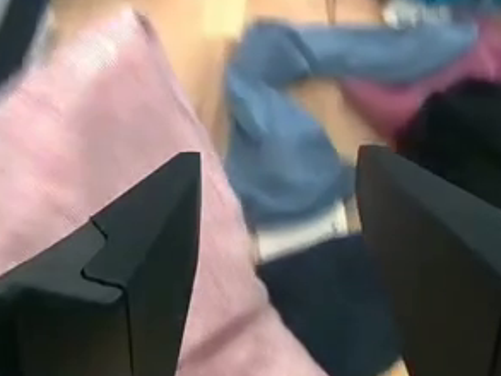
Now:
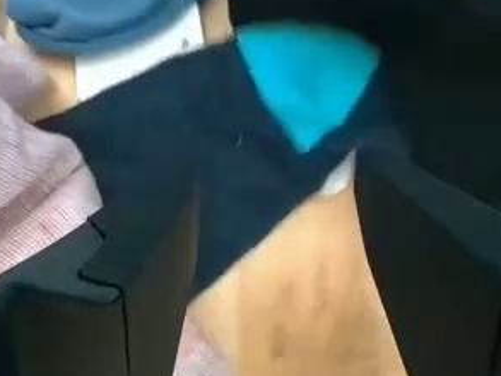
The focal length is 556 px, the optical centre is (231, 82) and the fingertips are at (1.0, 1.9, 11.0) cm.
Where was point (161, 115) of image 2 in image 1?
[321, 278]
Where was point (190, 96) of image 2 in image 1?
[341, 268]
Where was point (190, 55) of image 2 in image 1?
[342, 239]
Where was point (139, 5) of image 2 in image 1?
[309, 201]
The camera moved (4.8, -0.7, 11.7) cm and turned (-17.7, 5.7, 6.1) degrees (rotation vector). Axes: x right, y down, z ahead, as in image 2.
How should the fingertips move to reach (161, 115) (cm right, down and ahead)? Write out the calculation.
In image 1: (321, 278)
Lens distortion: small
Without the rotation = (321, 278) rotated by (17.7, -5.7, -6.1) degrees = (271, 91)
Parallax in x = 271 − 161 = 110 px
Pixels from centre = 271 − 231 = 40 px
Depth = (focal length × move right − pixels from centre × move ahead) / parallax = (556 × 4.8 − 40 × 11.7) / 110 = (2668.8 − 468) / 110 = 2200.8 / 110 = 20.0 cm
Right of the camera = (x − centre x) × depth / focal length = (161 − 231) × 20.0 / 556 = -2.5 cm
Down from the camera = (y − centre y) × depth / focal length = (115 − 82) × 20.0 / 556 = 1.2 cm
Offset = (right, down, depth) − fingertips = (-2.5, 1.2, 20.0) − (1.0, 1.9, 11.0) = (-3.5, -0.7, 9.0) cm
Would the fingertips close on that exact spot? no
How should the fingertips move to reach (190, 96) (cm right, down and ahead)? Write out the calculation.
In image 1: (341, 268)
Lens distortion: small
Without the rotation = (341, 268) rotated by (17.7, -5.7, -6.1) degrees = (289, 80)
Parallax in x = 289 − 190 = 99 px
Pixels from centre = 289 − 231 = 58 px
Depth = (focal length × move right − pixels from centre × move ahead) / parallax = (556 × 4.8 − 58 × 11.7) / 99 = (2668.8 − 678.6) / 99 = 1990.2 / 99 = 20.1 cm
Right of the camera = (x − centre x) × depth / focal length = (190 − 231) × 20.1 / 556 = -1.5 cm
Down from the camera = (y − centre y) × depth / focal length = (96 − 82) × 20.1 / 556 = 0.5 cm
Offset = (right, down, depth) − fingertips = (-1.5, 0.5, 20.1) − (1.0, 1.9, 11.0) = (-2.5, -1.4, 9.1) cm
Would the fingertips close on that exact spot? no
